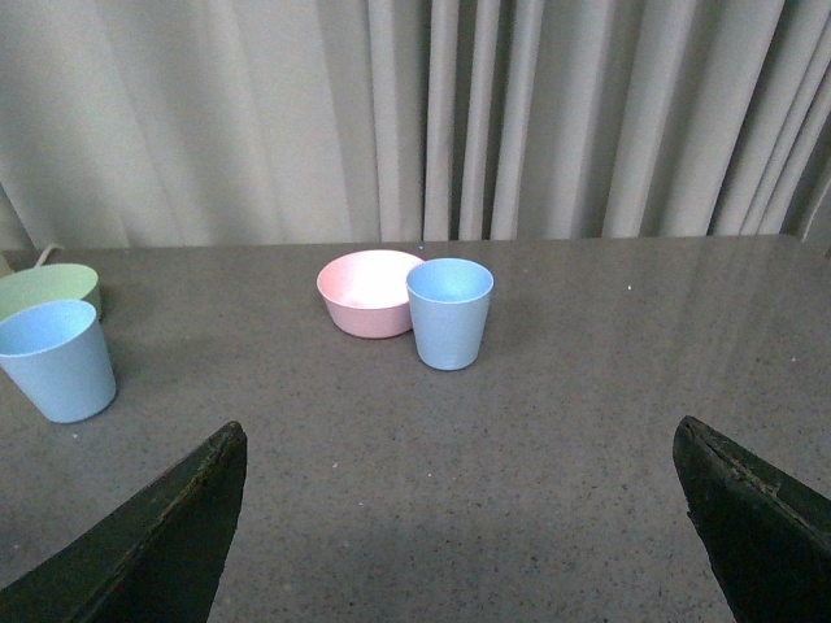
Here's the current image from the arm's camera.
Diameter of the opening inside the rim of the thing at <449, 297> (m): 0.071 metres
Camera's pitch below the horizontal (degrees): 33 degrees
